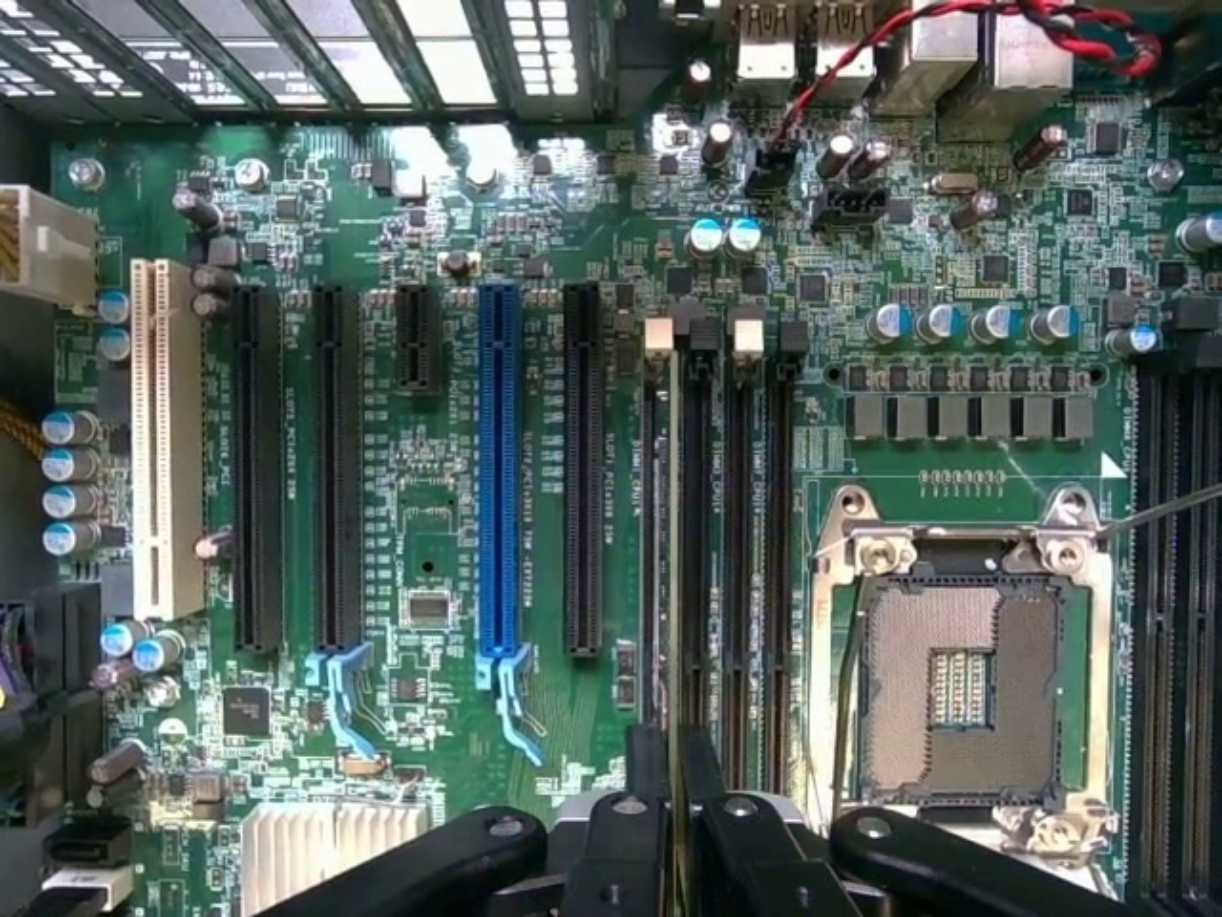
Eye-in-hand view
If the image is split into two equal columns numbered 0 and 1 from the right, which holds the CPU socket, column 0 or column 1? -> Column 0
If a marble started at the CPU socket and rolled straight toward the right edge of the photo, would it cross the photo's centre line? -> No
